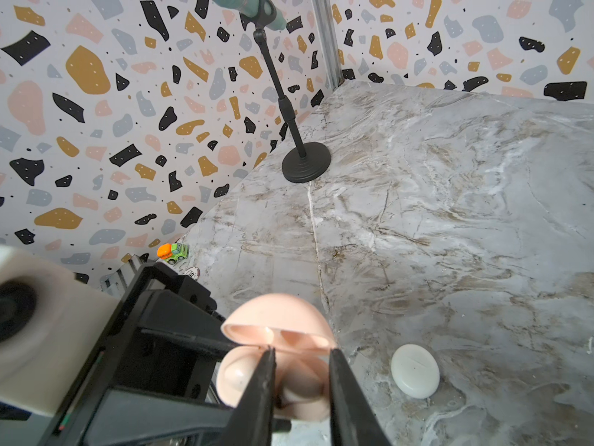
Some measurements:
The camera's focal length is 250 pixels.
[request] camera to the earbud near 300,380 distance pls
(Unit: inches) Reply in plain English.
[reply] Along the camera's viewing axis, the earbud near 300,380 is 4 inches out.
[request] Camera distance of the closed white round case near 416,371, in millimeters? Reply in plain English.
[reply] The range from the camera to the closed white round case near 416,371 is 272 millimeters.
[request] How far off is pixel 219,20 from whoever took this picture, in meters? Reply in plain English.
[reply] Seen from the camera, pixel 219,20 lies at a depth of 0.53 meters.
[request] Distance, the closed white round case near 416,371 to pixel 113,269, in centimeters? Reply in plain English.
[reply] The estimated distance from pixel 113,269 to the closed white round case near 416,371 is 63 centimeters.
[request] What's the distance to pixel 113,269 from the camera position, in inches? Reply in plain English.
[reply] From the lens, pixel 113,269 is about 23 inches away.
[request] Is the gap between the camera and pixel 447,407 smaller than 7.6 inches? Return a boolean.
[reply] false
